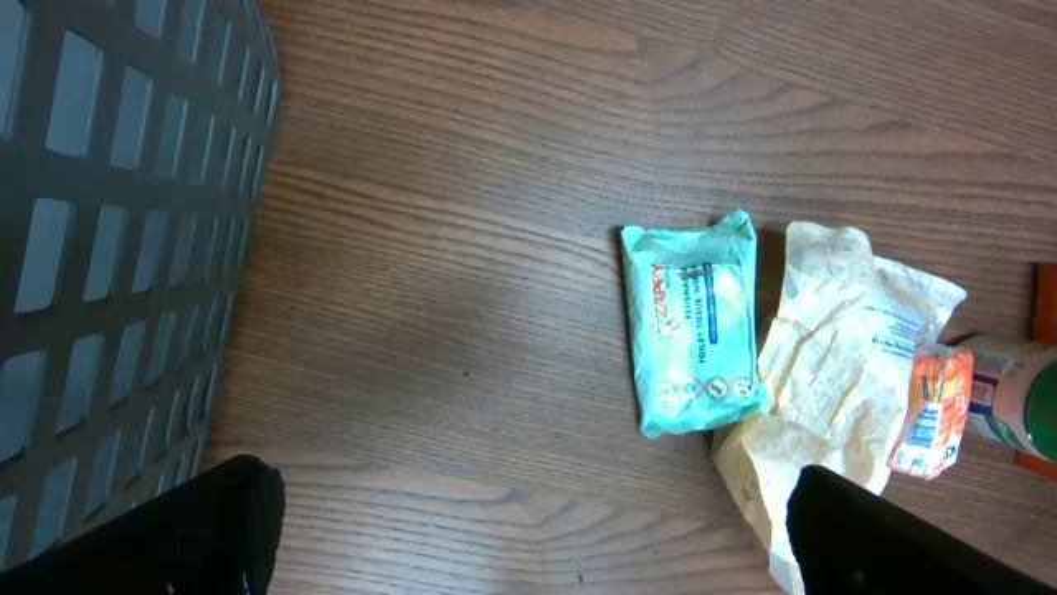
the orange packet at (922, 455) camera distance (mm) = 312
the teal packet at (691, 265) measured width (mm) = 69
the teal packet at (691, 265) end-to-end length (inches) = 5
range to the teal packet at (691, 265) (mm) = 306
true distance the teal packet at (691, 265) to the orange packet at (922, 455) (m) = 0.18
